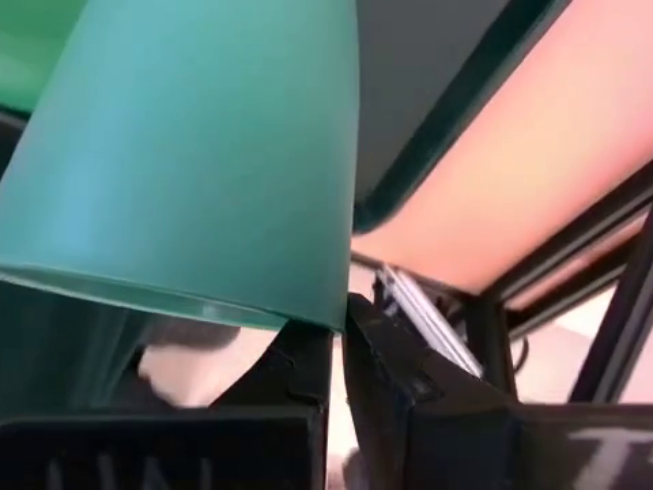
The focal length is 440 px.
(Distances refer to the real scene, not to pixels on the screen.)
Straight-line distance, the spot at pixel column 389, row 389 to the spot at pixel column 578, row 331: 519 millimetres.
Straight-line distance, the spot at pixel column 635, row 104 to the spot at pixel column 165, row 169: 331 millimetres.
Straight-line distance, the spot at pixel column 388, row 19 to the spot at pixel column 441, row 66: 47 millimetres.
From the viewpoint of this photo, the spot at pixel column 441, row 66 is 294 millimetres away.
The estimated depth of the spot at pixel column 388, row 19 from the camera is 277 millimetres.
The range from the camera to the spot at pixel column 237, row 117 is 85 millimetres.
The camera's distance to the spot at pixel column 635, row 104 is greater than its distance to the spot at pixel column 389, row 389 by 229 millimetres.
